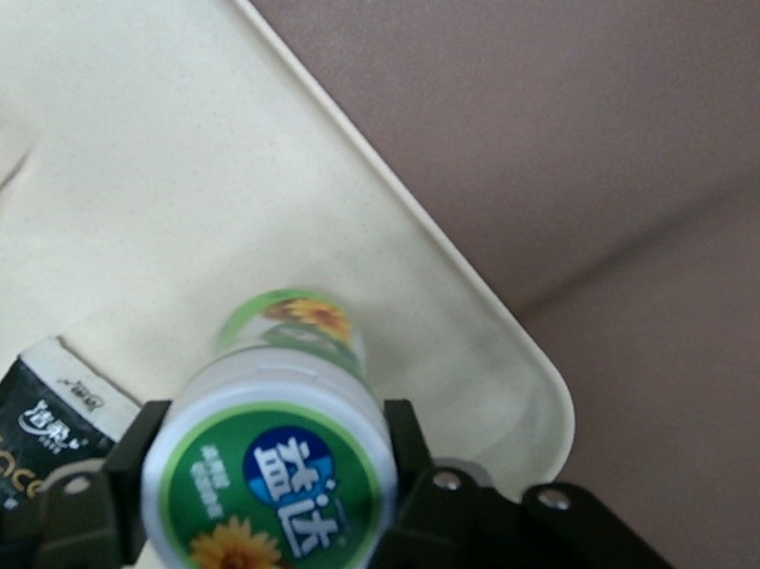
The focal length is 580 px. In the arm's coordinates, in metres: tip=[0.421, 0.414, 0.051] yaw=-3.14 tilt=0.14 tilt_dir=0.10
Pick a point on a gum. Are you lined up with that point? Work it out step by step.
Gum: at (268, 466)
Going straight down, the gripper lands at: (281, 421)
Offset right in the image ≈ 0.006 m, after correcting for the viewing angle (in raw pixels, the point is left of the landing spot)
Offset up in the image ≈ 0.010 m, after correcting for the viewing angle (in raw pixels, the point is below the landing spot)
Image right, in the arm's axes = (cos(yaw), sin(yaw)) = (cos(-3.14), sin(-3.14)) = (-1.000, -0.002)
Image up, in the arm's axes = (-sin(yaw), cos(yaw)) = (0.002, -1.000)
Move = offset right · image right + offset up · image up = 0.006 · (-1.000, -0.002) + 0.010 · (0.002, -1.000) = (-0.006, -0.010) m
Target = tip + move = (0.421, 0.414) + (-0.006, -0.010) = (0.415, 0.404) m
Distance to move = √((-0.006)² + (-0.010)²) = 0.012 m
Lined up (within 0.02 m)? 0.012 < 0.02, so yes
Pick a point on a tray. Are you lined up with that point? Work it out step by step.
Tray: at (207, 209)
Going straight down, the gripper lands at: (281, 421)
Offset right in the image ≈ -0.037 m
Offset up in the image ≈ 0.052 m
Image right, in the arm's axes = (cos(yaw), sin(yaw)) = (cos(-3.14), sin(-3.14)) = (-1.000, -0.002)
Image up, in the arm's axes = (-sin(yaw), cos(yaw)) = (0.002, -1.000)
Move = offset right · image right + offset up · image up = -0.037 · (-1.000, -0.002) + 0.052 · (0.002, -1.000) = (0.037, -0.052) m
Target = tip + move = (0.421, 0.414) + (0.037, -0.052) = (0.458, 0.362) m
Distance to move = √(0.037² + (-0.052)²) = 0.064 m
Lined up (within 0.02 m)? 0.064 ≥ 0.02, so no
